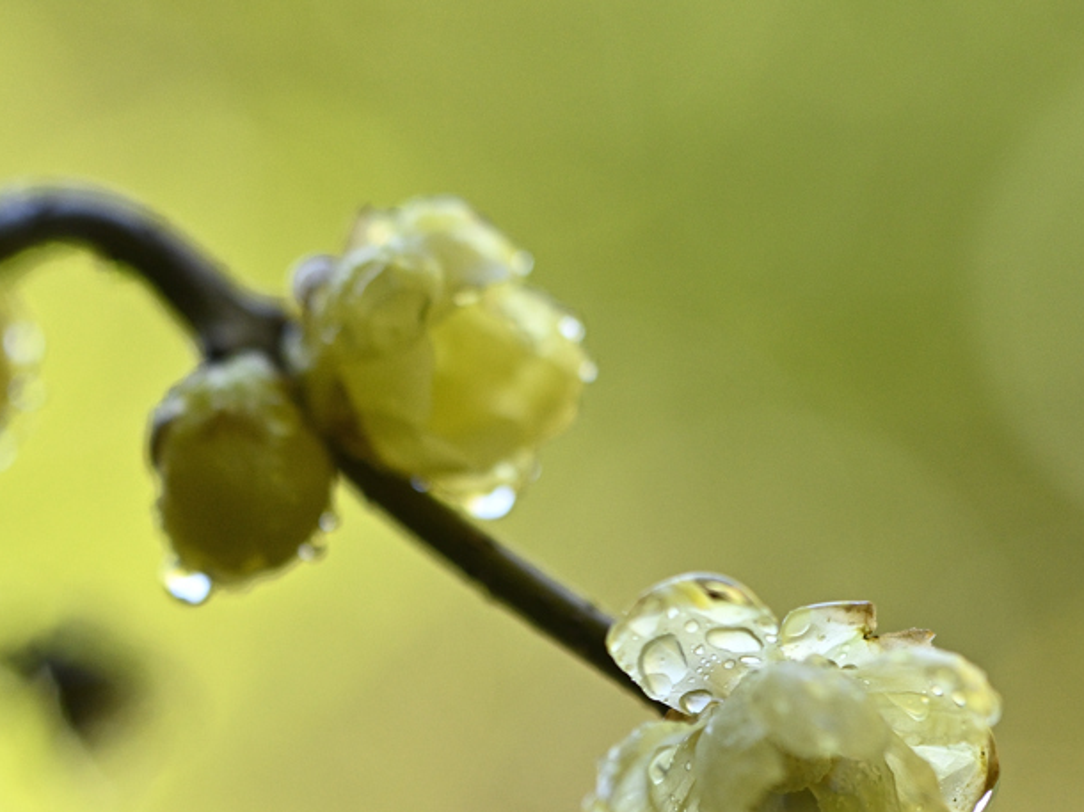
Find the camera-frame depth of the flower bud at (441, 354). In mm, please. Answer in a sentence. The flower bud at (441, 354) has a depth from the camera of 86 mm.
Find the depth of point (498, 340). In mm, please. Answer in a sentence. Point (498, 340) has a depth from the camera of 86 mm.
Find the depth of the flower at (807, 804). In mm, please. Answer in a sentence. The flower at (807, 804) has a depth from the camera of 78 mm.
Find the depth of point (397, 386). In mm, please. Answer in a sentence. Point (397, 386) has a depth from the camera of 83 mm.
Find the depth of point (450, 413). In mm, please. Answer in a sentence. Point (450, 413) has a depth from the camera of 86 mm.
